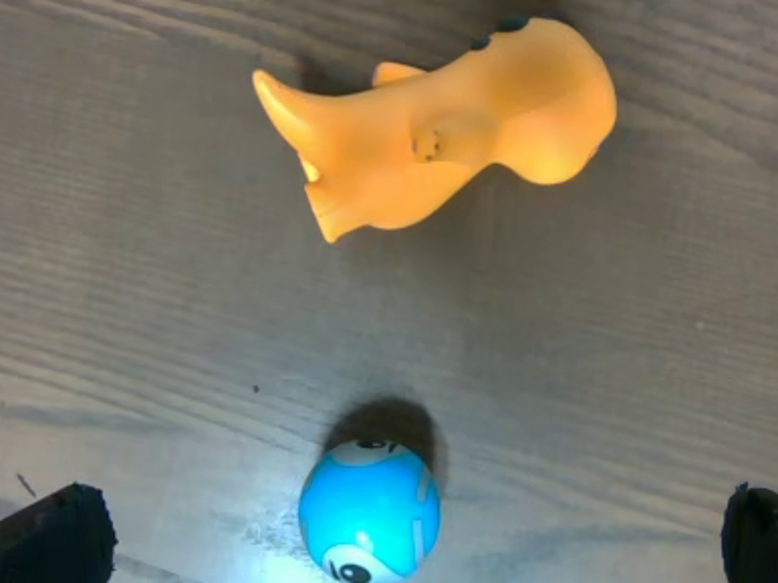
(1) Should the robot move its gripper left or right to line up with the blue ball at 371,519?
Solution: left
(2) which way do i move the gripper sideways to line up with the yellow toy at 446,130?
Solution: right
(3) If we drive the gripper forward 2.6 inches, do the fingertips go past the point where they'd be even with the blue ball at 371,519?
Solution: no
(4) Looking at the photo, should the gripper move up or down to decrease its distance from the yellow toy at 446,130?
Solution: up
